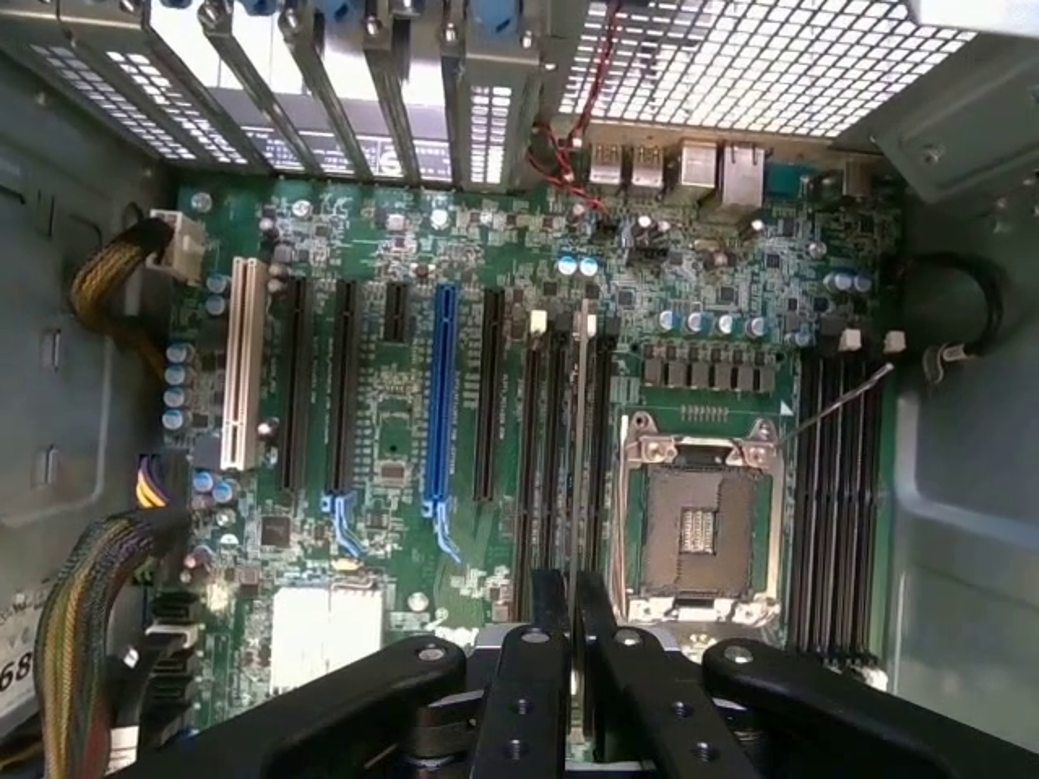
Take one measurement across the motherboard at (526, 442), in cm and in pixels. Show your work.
Actual span ≈ 26.3 cm
Opposite edges: (181, 452), (788, 436)
Apparent span = √((788 − 181)² + (452 − 436)²) = 607 px
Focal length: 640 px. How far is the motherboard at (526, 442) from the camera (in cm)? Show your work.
Depth = focal length × actual span / apparent span = 640 × 26.3 / 607 = 27.7 cm
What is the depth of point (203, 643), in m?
0.27
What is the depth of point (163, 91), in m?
0.20
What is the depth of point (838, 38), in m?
0.18
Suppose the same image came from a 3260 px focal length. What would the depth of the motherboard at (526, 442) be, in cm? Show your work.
Depth = focal length × actual span / apparent span = 3260 × 26.3 / 607 = 141.2 cm
